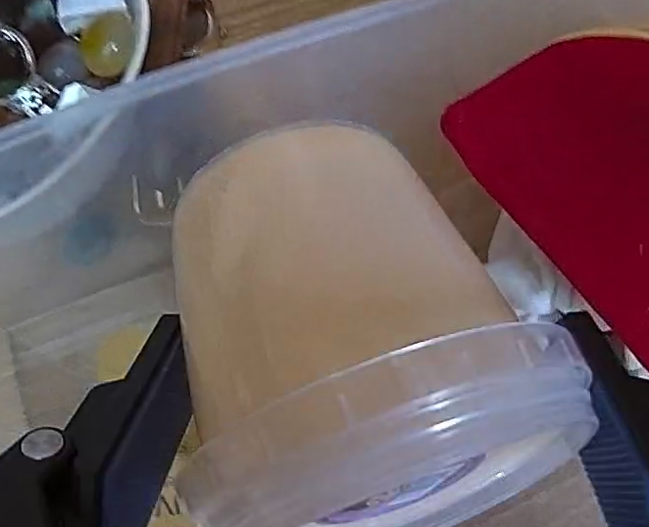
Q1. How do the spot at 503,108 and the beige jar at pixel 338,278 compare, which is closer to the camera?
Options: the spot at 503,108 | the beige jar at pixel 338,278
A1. the beige jar at pixel 338,278

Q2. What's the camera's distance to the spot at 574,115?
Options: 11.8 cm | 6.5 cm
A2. 11.8 cm

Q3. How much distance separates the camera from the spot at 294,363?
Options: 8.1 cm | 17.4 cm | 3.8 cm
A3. 8.1 cm

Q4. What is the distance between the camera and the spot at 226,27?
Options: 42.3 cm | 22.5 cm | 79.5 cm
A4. 22.5 cm

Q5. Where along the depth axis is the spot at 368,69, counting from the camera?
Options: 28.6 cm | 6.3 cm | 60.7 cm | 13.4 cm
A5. 13.4 cm

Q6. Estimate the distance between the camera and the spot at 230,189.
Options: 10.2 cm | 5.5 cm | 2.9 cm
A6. 10.2 cm

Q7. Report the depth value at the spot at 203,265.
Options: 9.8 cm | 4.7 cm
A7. 9.8 cm

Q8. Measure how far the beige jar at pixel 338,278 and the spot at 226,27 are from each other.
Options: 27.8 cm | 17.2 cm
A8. 17.2 cm

